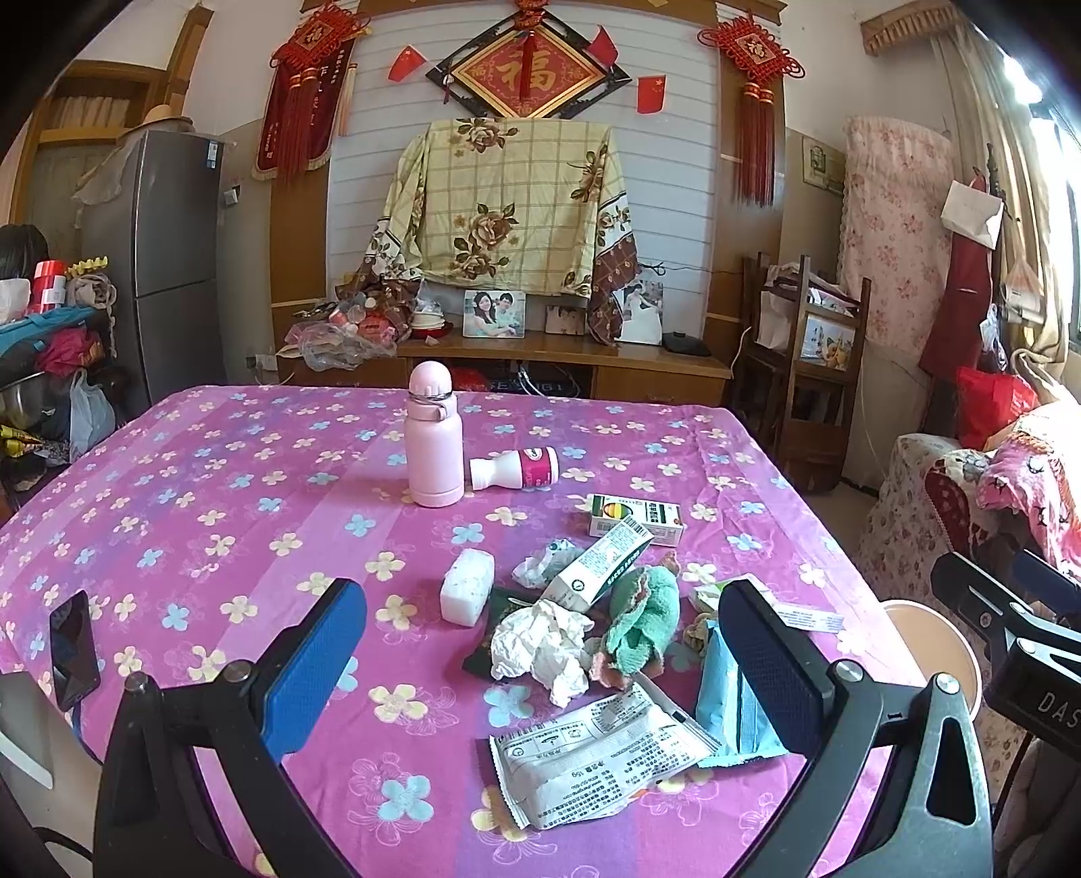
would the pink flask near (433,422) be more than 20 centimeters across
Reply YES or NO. NO
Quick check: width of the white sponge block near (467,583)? 4.0 centimeters
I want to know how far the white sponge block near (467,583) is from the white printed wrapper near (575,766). 17.2 centimeters
